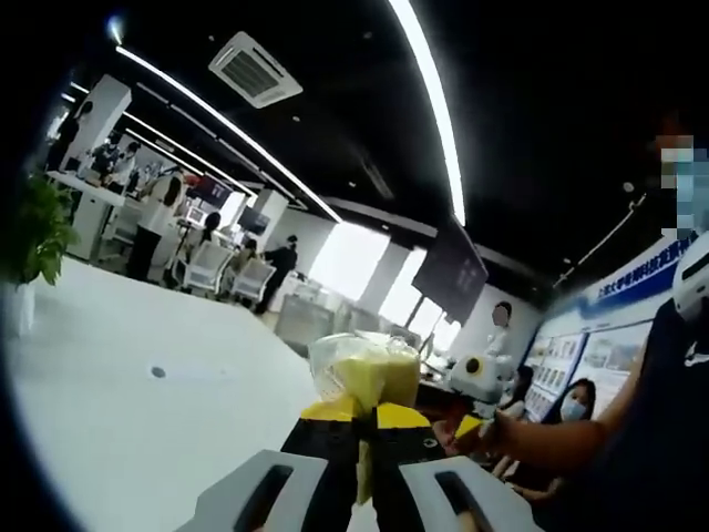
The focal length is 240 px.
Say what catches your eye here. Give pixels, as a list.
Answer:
- clear bag (366, 377)
- white table (133, 410)

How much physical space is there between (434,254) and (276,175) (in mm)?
4983

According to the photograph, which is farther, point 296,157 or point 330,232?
point 330,232

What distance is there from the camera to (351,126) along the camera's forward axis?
7.232ft

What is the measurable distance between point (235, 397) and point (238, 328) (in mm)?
457

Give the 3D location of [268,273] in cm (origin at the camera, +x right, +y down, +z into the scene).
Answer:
(-124.0, -17.2, 279.6)

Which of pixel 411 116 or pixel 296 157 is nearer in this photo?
pixel 411 116

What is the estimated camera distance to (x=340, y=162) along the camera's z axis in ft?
10.209

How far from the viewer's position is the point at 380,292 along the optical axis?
14.882ft

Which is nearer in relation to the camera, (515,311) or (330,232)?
(515,311)

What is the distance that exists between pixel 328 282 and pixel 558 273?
4.317 m

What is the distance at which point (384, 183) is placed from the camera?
125.37 inches

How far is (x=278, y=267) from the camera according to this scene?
3.260 meters

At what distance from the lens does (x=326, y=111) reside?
80.18 inches

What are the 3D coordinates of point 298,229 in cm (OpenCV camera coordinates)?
(-167.5, -140.0, 551.4)

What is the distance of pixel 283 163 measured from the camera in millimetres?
3425

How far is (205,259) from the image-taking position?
76.71 inches

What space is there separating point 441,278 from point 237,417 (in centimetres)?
85.5
